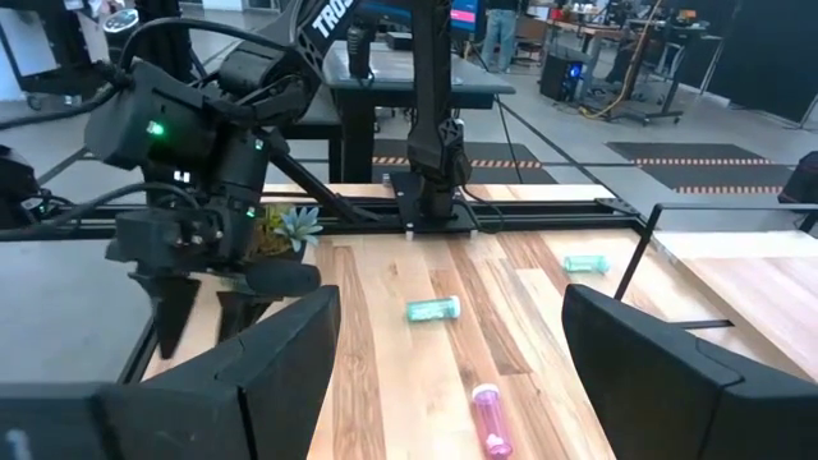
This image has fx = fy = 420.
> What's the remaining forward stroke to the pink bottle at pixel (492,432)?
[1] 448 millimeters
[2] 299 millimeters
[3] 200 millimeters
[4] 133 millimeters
3
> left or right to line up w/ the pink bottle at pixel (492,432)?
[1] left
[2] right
2
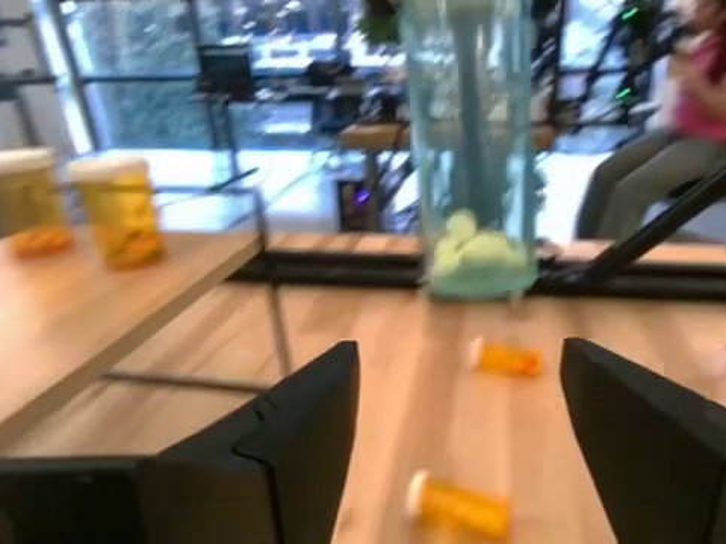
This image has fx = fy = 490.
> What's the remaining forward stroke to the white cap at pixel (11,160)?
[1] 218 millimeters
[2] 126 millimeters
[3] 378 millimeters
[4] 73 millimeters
1
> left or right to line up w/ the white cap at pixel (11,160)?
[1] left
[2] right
1
